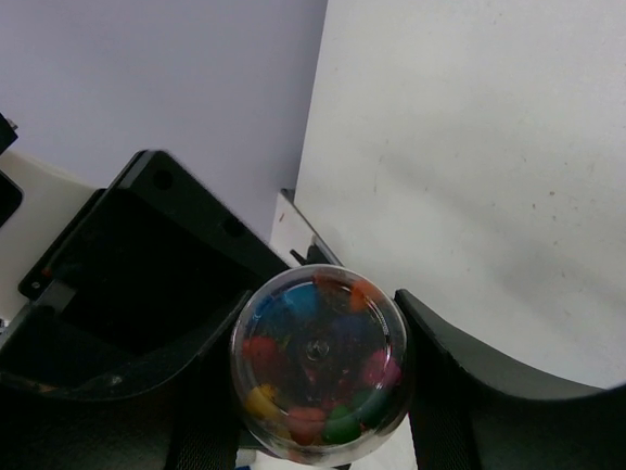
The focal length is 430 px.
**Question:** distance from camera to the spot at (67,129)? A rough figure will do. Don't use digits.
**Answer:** six hundred forty-one millimetres

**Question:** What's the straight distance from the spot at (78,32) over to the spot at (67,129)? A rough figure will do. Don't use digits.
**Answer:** one hundred thirty-eight millimetres

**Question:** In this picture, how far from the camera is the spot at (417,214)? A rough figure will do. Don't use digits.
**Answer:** four hundred three millimetres

